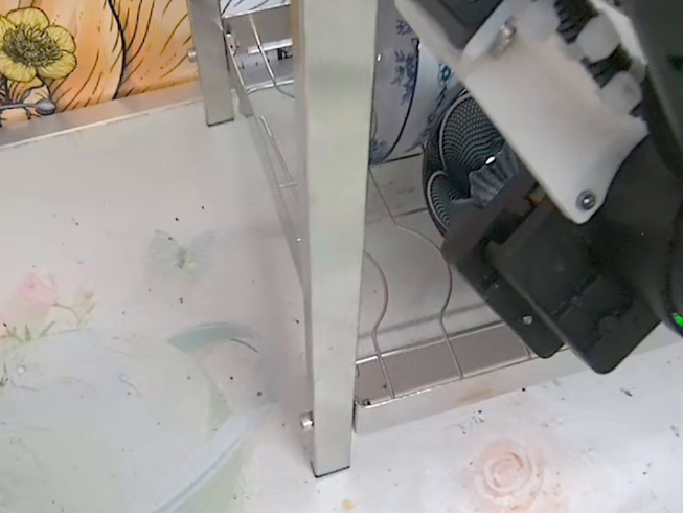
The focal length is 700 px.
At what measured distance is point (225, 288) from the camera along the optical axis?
0.444m

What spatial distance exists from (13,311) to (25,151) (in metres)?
0.130

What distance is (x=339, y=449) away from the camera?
349 millimetres

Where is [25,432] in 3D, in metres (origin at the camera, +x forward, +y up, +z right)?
(0.384, -0.094, -0.181)

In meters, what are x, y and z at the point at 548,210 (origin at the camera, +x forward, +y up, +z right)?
(0.231, 0.012, 0.065)

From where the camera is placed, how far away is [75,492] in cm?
36.5

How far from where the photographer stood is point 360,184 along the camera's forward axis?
0.702 feet

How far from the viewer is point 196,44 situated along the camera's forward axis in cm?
46.9

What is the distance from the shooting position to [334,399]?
0.310 metres

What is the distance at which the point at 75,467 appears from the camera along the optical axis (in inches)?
14.68

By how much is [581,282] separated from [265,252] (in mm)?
257

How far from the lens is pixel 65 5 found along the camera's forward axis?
1.636ft

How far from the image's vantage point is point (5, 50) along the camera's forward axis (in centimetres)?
50.7

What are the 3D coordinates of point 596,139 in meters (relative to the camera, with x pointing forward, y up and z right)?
(0.213, 0.030, 0.073)

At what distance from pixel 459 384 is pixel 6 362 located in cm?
26.9
